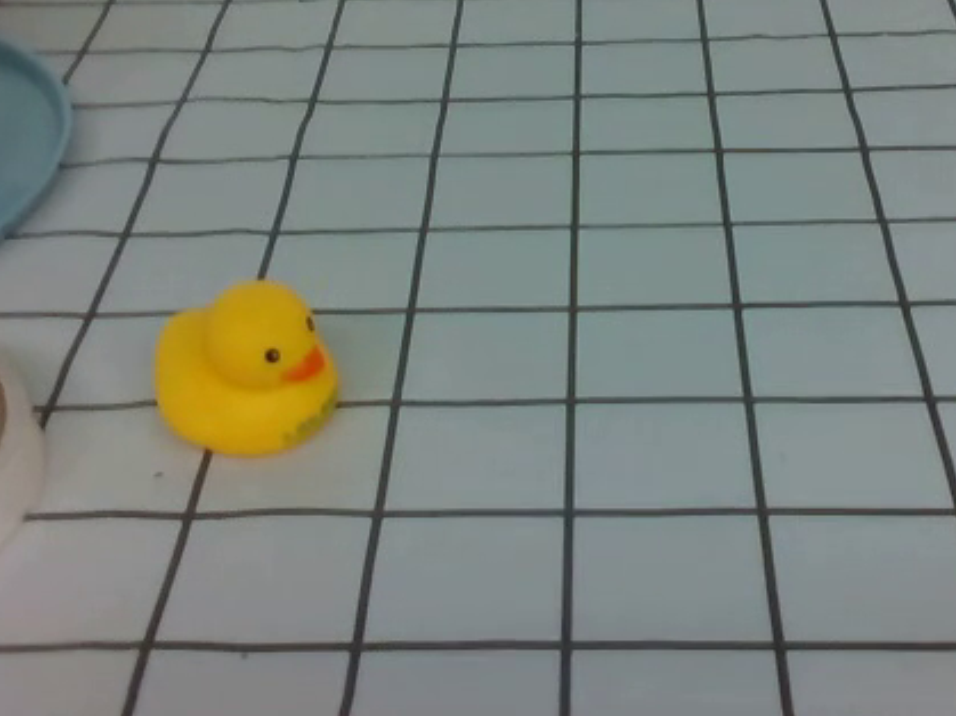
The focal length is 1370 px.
> Not the length, the width: how wide is the toy duck at (x=245, y=368)? [cm] A rough figure will do.
Approximately 4 centimetres
> At what distance from the camera does the toy duck at (x=245, y=368) appear? [cm] A rough figure will do.
Approximately 30 centimetres
